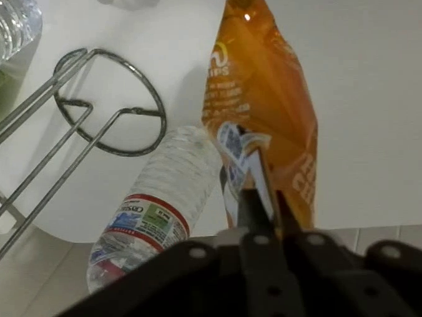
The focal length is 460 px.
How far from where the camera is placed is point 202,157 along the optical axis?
419mm

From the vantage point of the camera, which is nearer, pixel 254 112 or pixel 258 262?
pixel 258 262

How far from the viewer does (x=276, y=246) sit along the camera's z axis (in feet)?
0.409

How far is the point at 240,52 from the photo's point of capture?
0.171 m

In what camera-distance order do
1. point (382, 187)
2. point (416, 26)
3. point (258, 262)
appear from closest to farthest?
point (258, 262) → point (416, 26) → point (382, 187)

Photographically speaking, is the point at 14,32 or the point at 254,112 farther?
the point at 14,32

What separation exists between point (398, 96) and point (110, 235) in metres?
0.235

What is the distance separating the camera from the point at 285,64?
0.170 m

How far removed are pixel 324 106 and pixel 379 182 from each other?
89 mm

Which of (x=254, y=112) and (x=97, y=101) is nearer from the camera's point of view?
(x=254, y=112)

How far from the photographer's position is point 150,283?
0.344 ft

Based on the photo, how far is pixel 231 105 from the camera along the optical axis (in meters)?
0.172

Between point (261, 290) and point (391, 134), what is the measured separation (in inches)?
11.87

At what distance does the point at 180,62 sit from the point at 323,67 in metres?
0.118

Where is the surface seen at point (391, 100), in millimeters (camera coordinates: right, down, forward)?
(132, -42, 347)

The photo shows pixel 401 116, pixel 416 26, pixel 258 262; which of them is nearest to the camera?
pixel 258 262

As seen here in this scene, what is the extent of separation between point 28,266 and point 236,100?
64.4cm

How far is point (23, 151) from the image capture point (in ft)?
1.846

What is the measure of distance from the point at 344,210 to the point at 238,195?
11.76 inches

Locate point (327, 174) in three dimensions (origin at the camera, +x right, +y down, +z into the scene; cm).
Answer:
(10.3, 1.5, 41.5)

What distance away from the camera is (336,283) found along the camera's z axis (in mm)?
102

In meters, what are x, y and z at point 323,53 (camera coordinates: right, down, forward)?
(0.081, -0.076, 0.340)

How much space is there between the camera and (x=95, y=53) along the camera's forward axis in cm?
40.6
